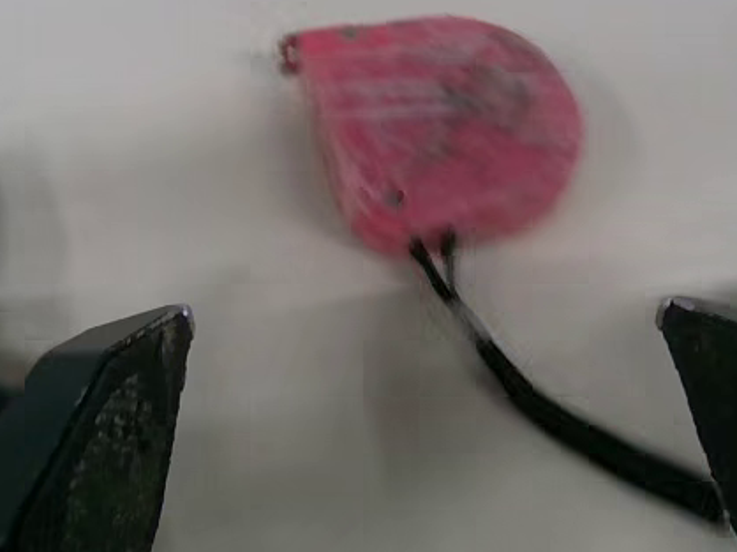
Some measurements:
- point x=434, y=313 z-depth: 13.5 cm
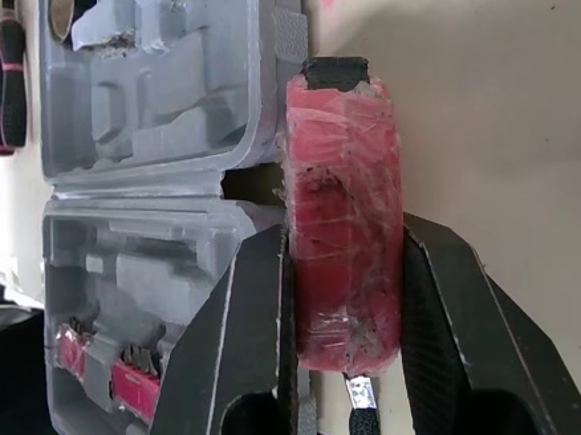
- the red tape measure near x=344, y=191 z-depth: 7.8 cm
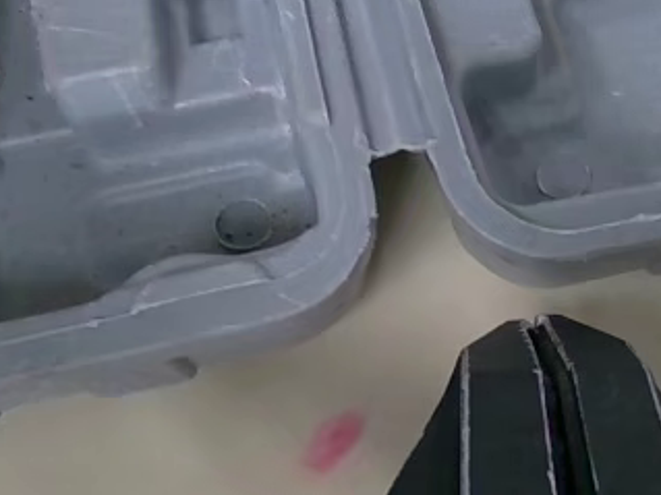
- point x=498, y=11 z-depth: 11.0 cm
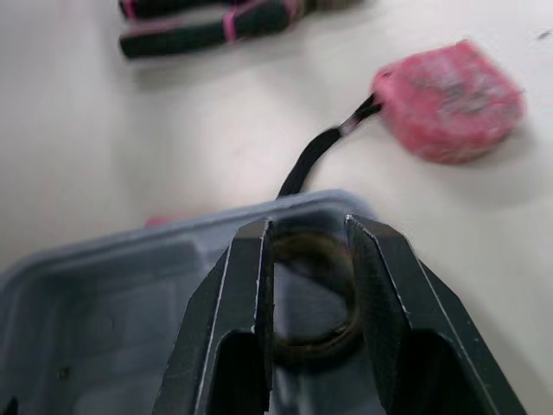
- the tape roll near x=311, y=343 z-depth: 9.4 cm
